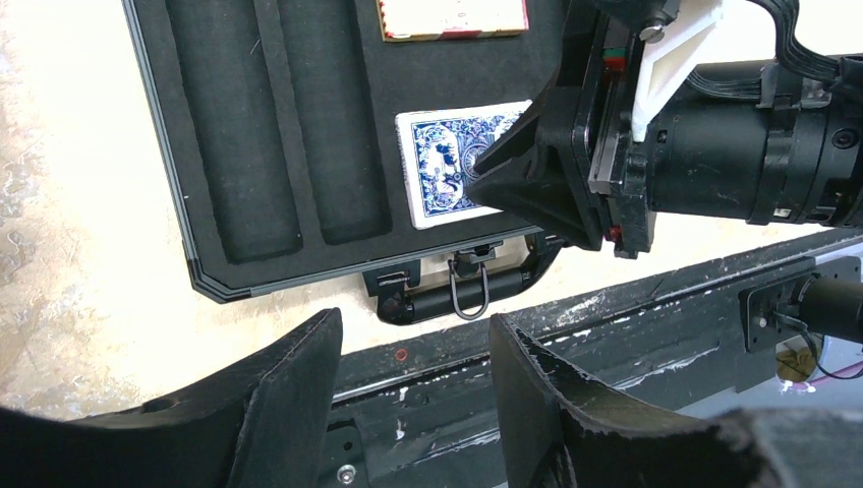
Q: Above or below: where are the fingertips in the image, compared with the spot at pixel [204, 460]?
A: above
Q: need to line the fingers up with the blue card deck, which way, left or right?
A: right
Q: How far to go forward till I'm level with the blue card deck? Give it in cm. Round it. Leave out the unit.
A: 14
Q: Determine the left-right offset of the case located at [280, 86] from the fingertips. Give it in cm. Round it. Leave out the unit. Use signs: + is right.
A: -7
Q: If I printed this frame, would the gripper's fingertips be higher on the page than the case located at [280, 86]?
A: no
